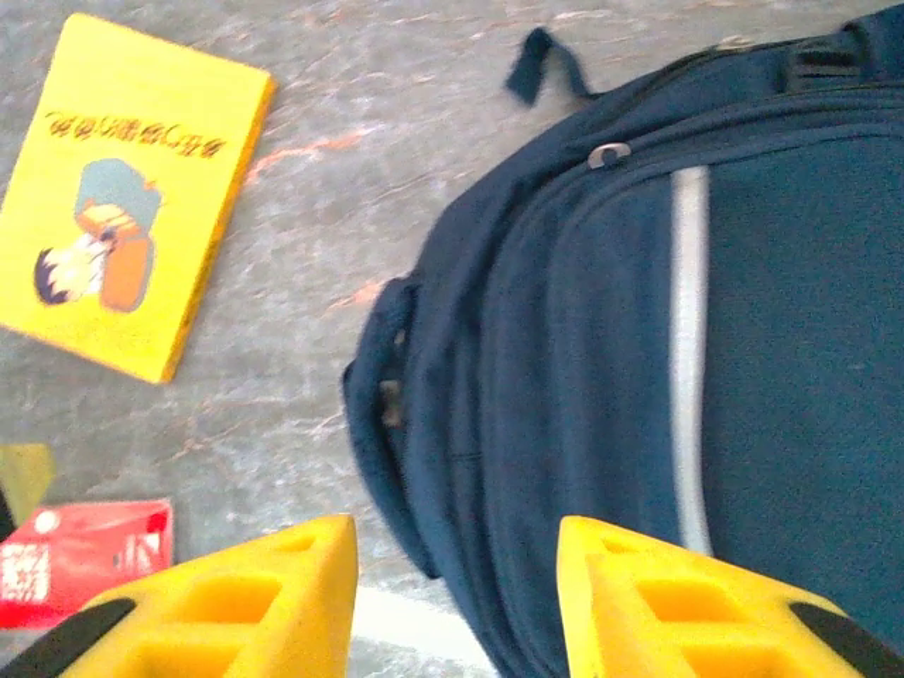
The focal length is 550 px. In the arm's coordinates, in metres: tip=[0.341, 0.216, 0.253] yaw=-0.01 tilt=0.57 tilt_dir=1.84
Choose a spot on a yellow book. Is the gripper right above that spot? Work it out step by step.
Yellow book: pixel (143, 134)
Spot straight below the gripper: (516, 449)
Offset right in the image ≈ -0.247 m
Offset up in the image ≈ 0.189 m
Image right, in the arm's axes = (cos(yaw), sin(yaw)) = (cos(-0.01), sin(-0.01)) = (1.000, -0.010)
Image up, in the arm's axes = (-sin(yaw), cos(yaw)) = (0.010, 1.000)
Move = offset right × image right + offset up × image up = -0.247 × (1.000, -0.010) + 0.189 × (0.010, 1.000) = (-0.245, 0.191) m
New position = tip + move = (0.341, 0.216) + (-0.245, 0.191) = (0.096, 0.407) m
Length of the move = √((-0.245)² + 0.191²) = 0.311 m
Lined up (within 0.02 m)? 0.311 ≥ 0.02, so no
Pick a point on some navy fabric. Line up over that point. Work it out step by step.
Navy fabric: pixel (519, 339)
Spot straight below the gripper: (516, 449)
Offset right in the image ≈ 0.002 m
Offset up in the image ≈ 0.045 m
Image right, in the arm's axes = (cos(yaw), sin(yaw)) = (cos(-0.01), sin(-0.01)) = (1.000, -0.010)
Image up, in the arm's axes = (-sin(yaw), cos(yaw)) = (0.010, 1.000)
Move = offset right × image right + offset up × image up = 0.002 × (1.000, -0.010) + 0.045 × (0.010, 1.000) = (0.002, 0.045) m
New position = tip + move = (0.341, 0.216) + (0.002, 0.045) = (0.343, 0.261) m
Length of the move = √(0.002² + 0.045²) = 0.045 m
Lined up before moving (within 0.02 m)? 0.045 ≥ 0.02, so no
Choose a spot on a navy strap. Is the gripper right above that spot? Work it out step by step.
Navy strap: pixel (526, 78)
Spot straight below the gripper: (516, 449)
Offset right in the image ≈ 0.002 m
Offset up in the image ≈ 0.215 m
Image right, in the arm's axes = (cos(yaw), sin(yaw)) = (cos(-0.01), sin(-0.01)) = (1.000, -0.010)
Image up, in the arm's axes = (-sin(yaw), cos(yaw)) = (0.010, 1.000)
Move = offset right × image right + offset up × image up = 0.002 × (1.000, -0.010) + 0.215 × (0.010, 1.000) = (0.004, 0.215) m
New position = tip + move = (0.341, 0.216) + (0.004, 0.215) = (0.345, 0.431) m
Length of the move = √(0.004² + 0.215²) = 0.215 m
Lined up (within 0.02 m)? 0.215 ≥ 0.02, so no
